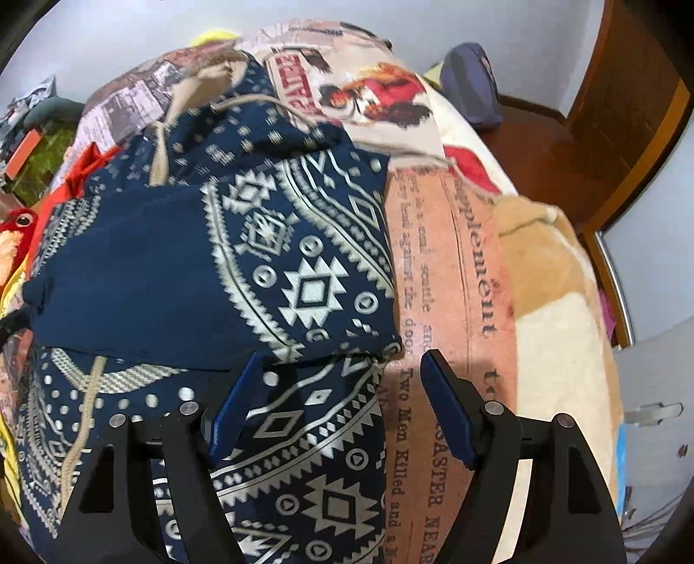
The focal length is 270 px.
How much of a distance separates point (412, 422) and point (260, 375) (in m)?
0.09

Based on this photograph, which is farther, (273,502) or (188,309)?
(188,309)

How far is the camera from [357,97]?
0.31 metres

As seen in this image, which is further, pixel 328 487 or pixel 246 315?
pixel 246 315

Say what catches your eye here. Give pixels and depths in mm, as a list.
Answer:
- beige plush blanket (559, 313): 135 mm
- newspaper-print bedspread (451, 277): 164 mm

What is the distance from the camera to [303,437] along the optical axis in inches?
4.82

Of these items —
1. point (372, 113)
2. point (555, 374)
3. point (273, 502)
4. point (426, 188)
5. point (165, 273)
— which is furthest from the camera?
point (372, 113)

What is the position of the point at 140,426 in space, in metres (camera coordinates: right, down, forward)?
(-0.065, 0.046, 0.061)

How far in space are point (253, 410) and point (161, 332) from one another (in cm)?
8.1

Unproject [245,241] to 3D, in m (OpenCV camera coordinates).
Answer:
(-0.059, -0.029, 0.161)

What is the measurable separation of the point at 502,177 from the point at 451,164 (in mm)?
104

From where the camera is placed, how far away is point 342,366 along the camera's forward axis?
0.14 m

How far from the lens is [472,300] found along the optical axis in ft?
0.51

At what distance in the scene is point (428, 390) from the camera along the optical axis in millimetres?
102

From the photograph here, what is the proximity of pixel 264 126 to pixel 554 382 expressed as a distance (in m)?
0.29

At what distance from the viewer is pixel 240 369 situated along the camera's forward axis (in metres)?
0.09

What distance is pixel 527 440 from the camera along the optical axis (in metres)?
0.06

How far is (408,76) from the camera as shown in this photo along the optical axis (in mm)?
320
